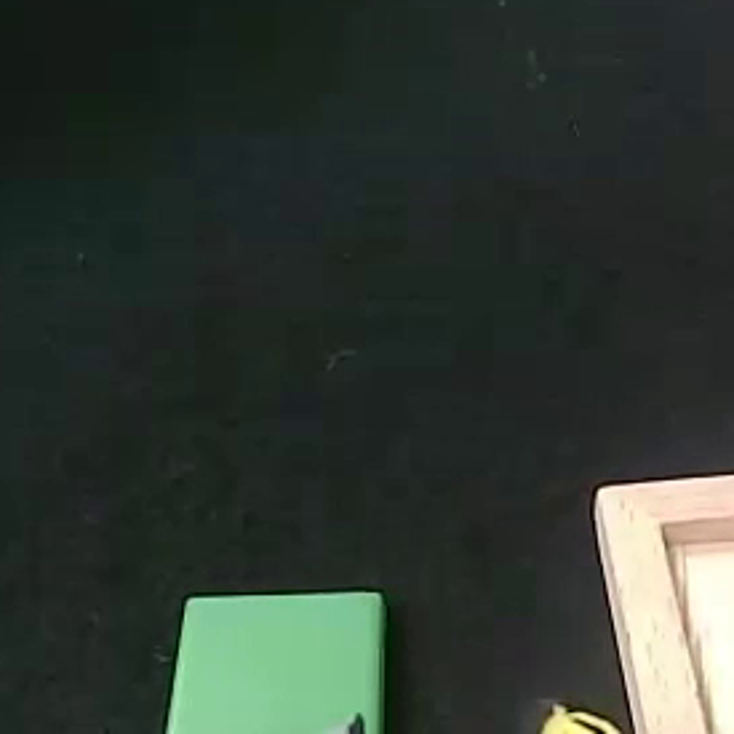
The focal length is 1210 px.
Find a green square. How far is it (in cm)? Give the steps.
Pixel: (276, 671)
Opposite edges: (172, 693), (380, 693)
Size in the image = 380 − 172 = 208 px
Actual size ≈ 3.4 cm
Distance = focal length × actual size ÷ size in the image = 1210 × 3.4 ÷ 208 = 19.8 cm
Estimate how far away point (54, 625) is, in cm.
21.9
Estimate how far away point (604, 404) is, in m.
0.244
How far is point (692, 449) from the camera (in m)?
0.236
